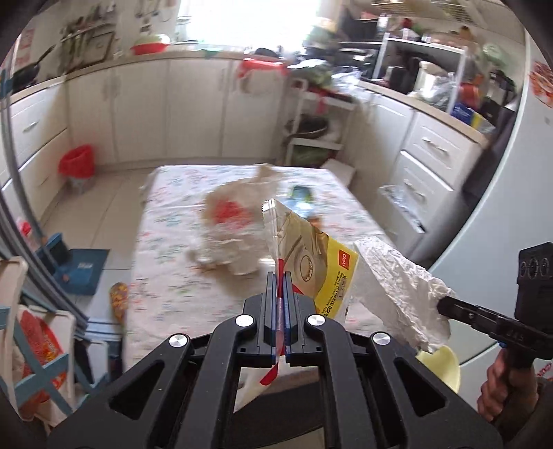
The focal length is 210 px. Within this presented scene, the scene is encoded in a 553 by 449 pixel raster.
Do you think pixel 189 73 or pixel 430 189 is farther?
pixel 189 73

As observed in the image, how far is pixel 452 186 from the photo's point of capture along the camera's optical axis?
0.608m

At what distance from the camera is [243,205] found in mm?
323

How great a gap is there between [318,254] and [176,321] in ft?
0.644

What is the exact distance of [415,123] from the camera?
73.0cm

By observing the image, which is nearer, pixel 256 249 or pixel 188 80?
pixel 256 249

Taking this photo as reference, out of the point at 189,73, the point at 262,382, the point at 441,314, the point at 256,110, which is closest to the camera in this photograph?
the point at 262,382

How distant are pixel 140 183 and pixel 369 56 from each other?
1.754 m

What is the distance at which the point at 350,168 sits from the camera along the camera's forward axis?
1.173 meters

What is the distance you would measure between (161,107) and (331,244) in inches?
51.61

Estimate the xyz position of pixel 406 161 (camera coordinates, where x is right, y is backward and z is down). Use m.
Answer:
(0.614, -0.825, -0.296)

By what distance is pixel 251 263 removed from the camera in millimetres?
280

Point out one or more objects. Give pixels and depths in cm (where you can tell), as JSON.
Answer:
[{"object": "blue dustpan", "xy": [80, 269]}, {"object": "red-lined bin", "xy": [78, 164]}, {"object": "printed plastic bag", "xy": [232, 214], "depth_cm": 32.4}]

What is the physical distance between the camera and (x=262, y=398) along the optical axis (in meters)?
0.188

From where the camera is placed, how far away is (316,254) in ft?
0.507

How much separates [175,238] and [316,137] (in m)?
1.081

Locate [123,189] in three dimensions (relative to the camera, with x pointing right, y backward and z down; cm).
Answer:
(-90.8, -103.8, -21.2)

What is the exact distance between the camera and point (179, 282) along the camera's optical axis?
271mm
